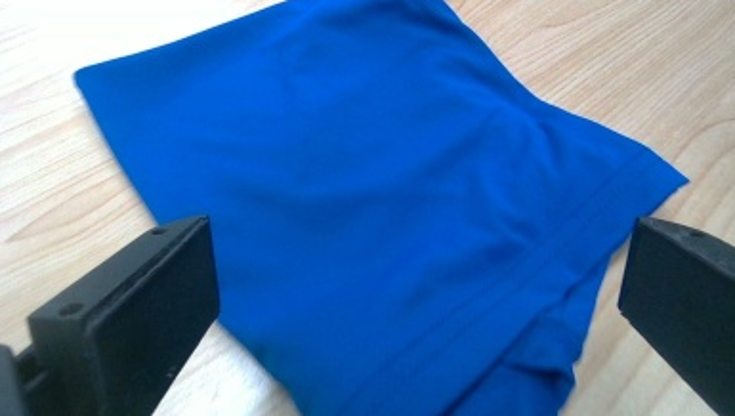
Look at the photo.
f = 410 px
**Depth check: which is nearer the camera, the folded blue cloth seen at [378, 193] or the point at [409, 399]?
A) the point at [409, 399]
B) the folded blue cloth seen at [378, 193]**
A

**What's the spatial distance between the point at [533, 388] and the folded blue cloth seen at [378, 193]?
A) 2.2 inches
B) 3.5 inches**
B

**The point at [533, 388] closer than the point at [468, 271]?
A) Yes
B) No**
A

**The point at [697, 62] and the point at [409, 399]: distance?
A) 4.6 inches
B) 9.3 inches**
B

**Guess how far the point at [254, 189] is from the lens.
A) 6.7 inches
B) 11.0 inches**
A

